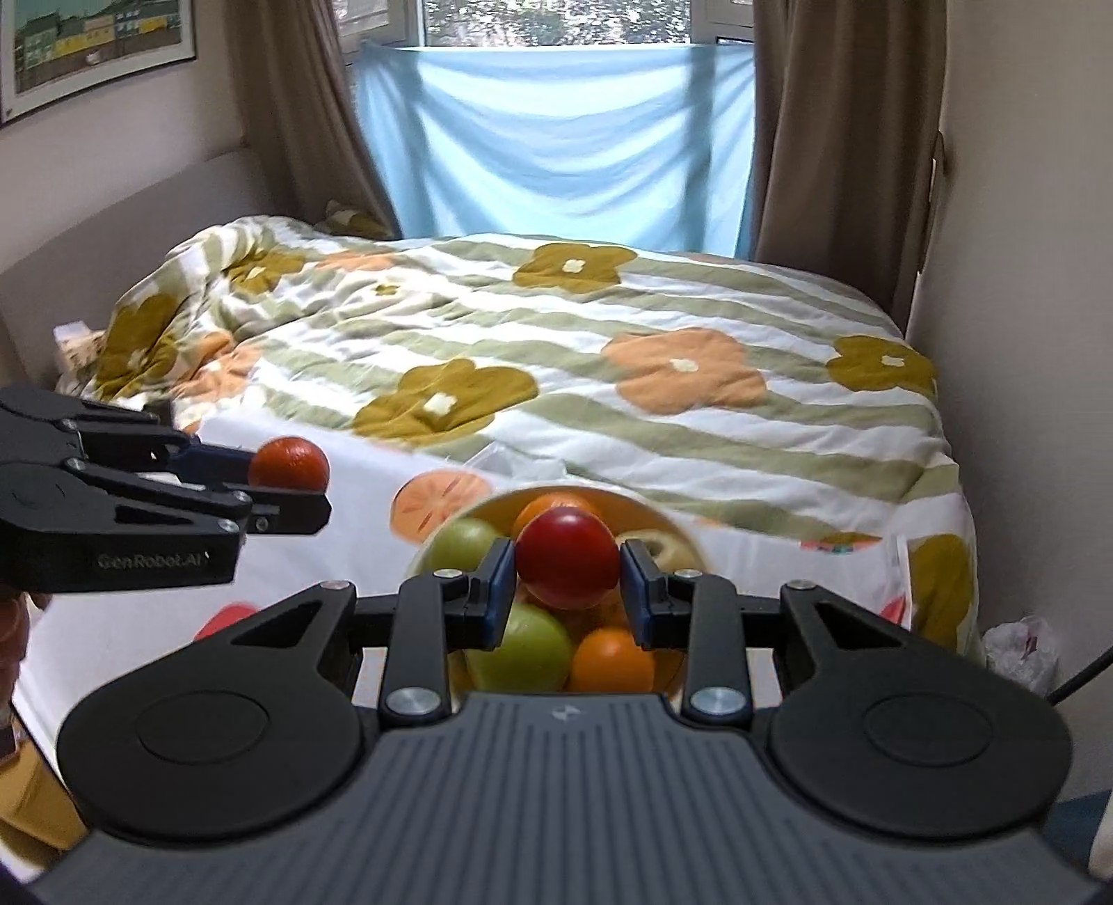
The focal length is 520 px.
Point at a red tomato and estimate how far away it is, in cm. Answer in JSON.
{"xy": [567, 557], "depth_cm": 13.4}
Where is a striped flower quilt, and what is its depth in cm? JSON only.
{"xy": [626, 389], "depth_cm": 82.7}
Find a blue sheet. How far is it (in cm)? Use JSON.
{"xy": [556, 140], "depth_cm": 142.3}
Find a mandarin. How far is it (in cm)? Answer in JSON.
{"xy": [289, 462], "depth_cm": 19.3}
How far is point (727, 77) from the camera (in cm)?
117.4
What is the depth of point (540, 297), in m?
1.100
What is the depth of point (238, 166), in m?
1.362
